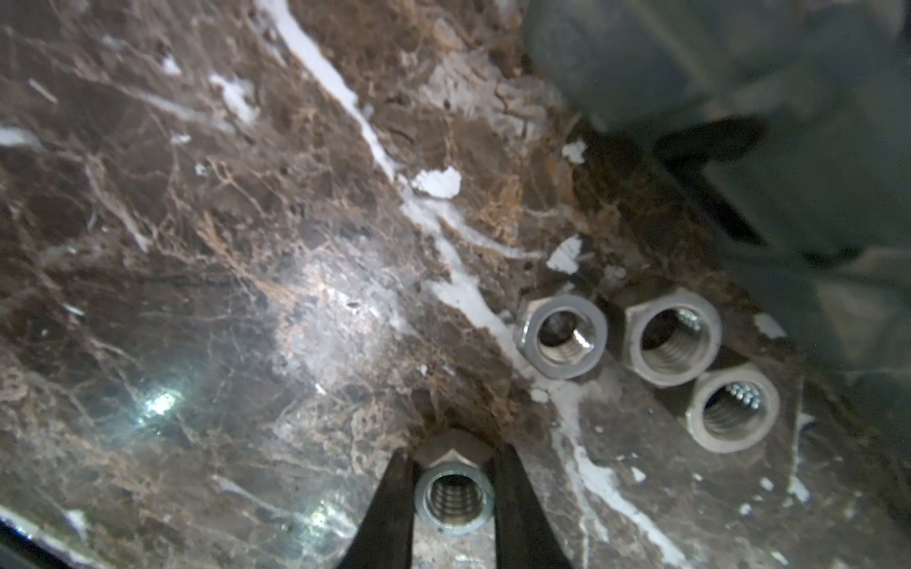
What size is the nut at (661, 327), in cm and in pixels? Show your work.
Physical size ≈ 2.3 cm
Edge pixels: (635, 372), (685, 289)
Size in pixels = √((685 − 635)² + (372 − 289)²) = 97 px
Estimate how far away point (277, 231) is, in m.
0.087
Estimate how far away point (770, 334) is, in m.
0.092
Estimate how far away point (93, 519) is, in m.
0.109
